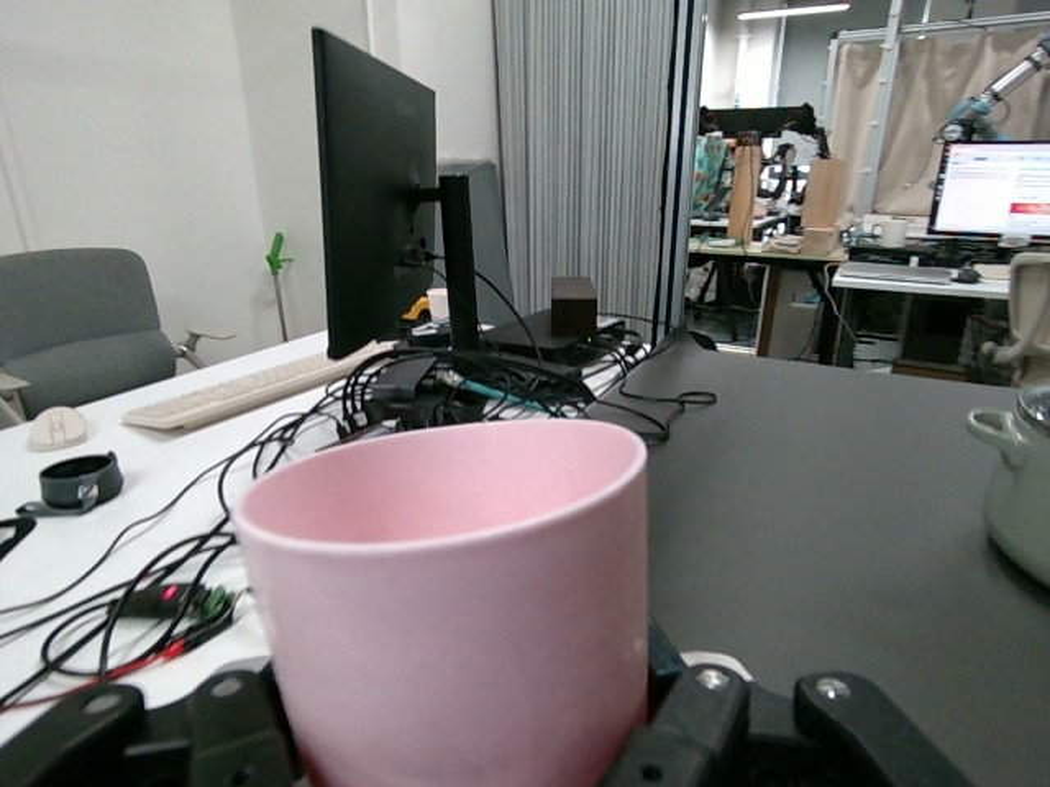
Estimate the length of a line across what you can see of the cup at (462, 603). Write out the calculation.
Real span: about 6.1 cm
Edge pixels: (259, 606), (646, 602)
Span in pixels = sqrt((646 - 259)^2 + (606 - 602)^2) = 387 px
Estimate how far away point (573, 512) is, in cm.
8.9
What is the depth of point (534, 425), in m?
0.147
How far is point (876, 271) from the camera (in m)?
2.129
